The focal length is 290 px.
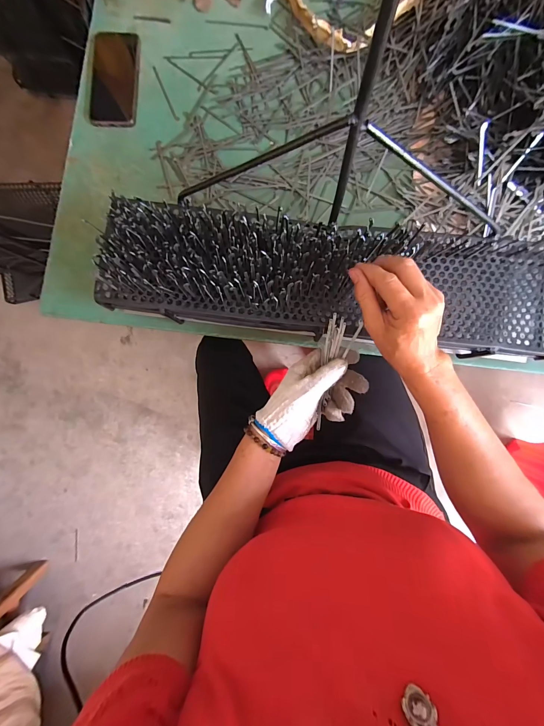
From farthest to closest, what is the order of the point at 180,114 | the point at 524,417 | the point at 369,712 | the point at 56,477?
1. the point at 56,477
2. the point at 524,417
3. the point at 180,114
4. the point at 369,712

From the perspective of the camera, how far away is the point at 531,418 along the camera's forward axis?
101.4 cm

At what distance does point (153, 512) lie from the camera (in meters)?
1.110

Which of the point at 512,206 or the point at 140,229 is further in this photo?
the point at 512,206

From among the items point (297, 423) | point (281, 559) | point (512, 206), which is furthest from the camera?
point (512, 206)

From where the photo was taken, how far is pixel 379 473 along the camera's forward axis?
0.432 metres

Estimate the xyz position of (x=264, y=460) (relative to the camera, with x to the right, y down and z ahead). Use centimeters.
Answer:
(-0.7, 11.2, 35.1)

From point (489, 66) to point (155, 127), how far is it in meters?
0.541

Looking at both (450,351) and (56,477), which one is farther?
(56,477)

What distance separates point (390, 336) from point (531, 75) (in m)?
0.497

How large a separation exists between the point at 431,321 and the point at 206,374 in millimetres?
466

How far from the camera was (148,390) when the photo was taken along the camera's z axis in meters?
1.099

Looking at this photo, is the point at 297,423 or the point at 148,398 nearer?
the point at 297,423

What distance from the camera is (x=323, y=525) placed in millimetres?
313

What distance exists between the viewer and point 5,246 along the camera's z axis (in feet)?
2.445

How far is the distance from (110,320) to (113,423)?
0.769 meters

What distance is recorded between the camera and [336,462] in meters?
0.451

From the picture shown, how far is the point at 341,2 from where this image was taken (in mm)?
478

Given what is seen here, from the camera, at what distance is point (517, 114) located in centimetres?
41.0

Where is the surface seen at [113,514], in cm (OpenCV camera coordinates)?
(-58.0, 55.1, 113.9)

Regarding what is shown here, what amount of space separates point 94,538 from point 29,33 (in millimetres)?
1851

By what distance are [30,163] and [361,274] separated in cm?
170.9

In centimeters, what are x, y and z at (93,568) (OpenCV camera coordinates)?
(-64.8, 74.7, 114.7)
